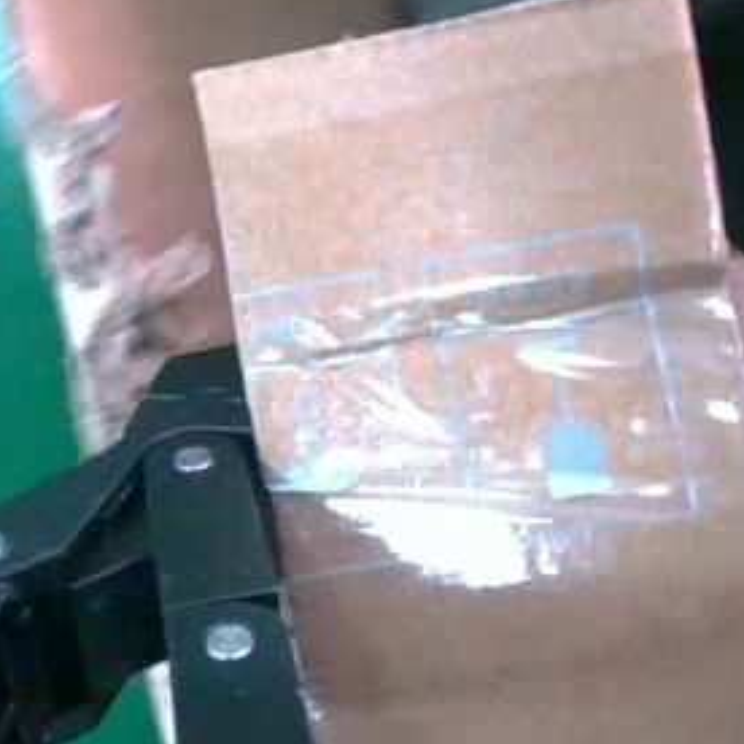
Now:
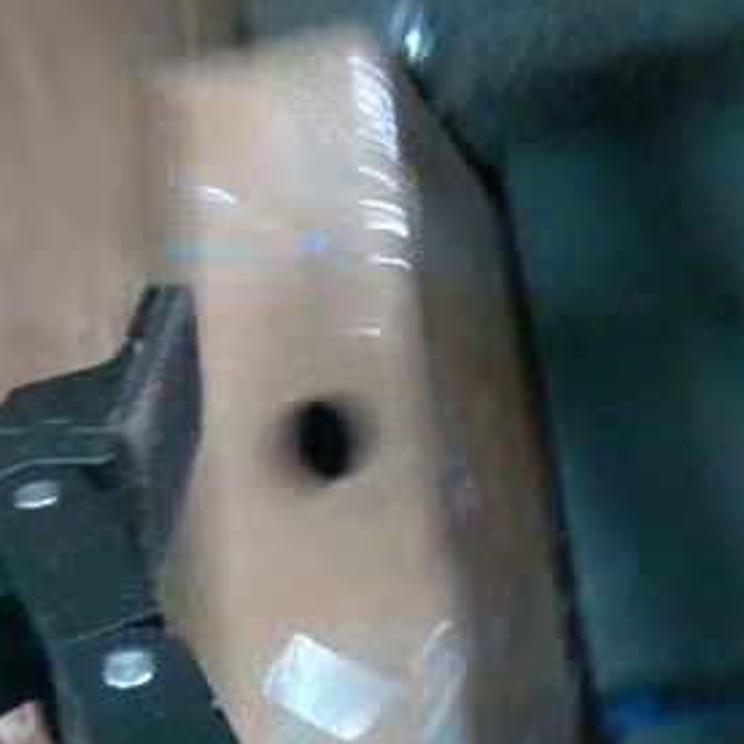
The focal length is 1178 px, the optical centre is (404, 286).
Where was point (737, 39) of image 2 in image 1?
out of view
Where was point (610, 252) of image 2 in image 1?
out of view
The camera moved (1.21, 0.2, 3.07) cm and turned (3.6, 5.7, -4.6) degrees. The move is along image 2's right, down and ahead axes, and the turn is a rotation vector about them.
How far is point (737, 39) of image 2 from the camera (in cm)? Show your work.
Match in image 1: out of view, so can't triangulate
Depth ≈ 22.5 cm
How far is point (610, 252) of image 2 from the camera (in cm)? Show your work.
Match in image 1: out of view, so can't triangulate
Depth ≈ 31.3 cm
